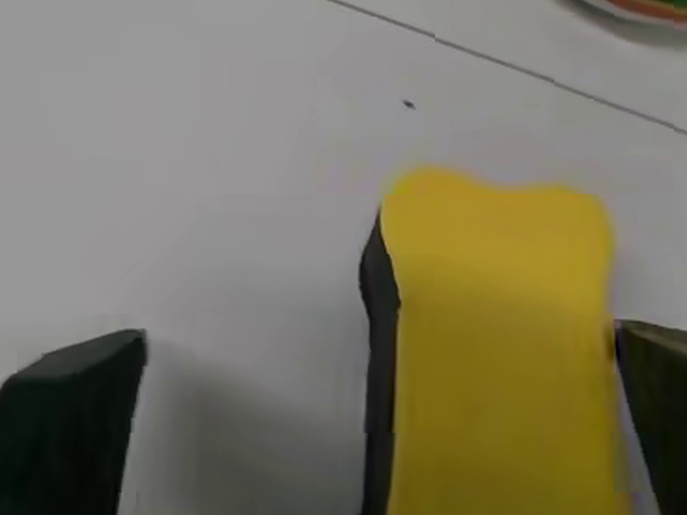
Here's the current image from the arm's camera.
Input: What depth would a depth sensor at the camera report for the yellow eraser-like block near (503, 407)?
A: 238 millimeters
B: 364 millimeters
C: 155 millimeters
D: 101 millimeters
Output: D
Input: Depth to the point at (385, 368), please.
A: 107 millimeters
B: 49 millimeters
C: 231 millimeters
Output: A
Input: Tell me the distance from the camera to the point at (600, 139).
A: 348 millimeters
B: 75 millimeters
C: 750 millimeters
D: 161 millimeters
Output: D
Input: i need the depth for the point at (581, 206)
A: 193 millimeters
B: 123 millimeters
Output: B
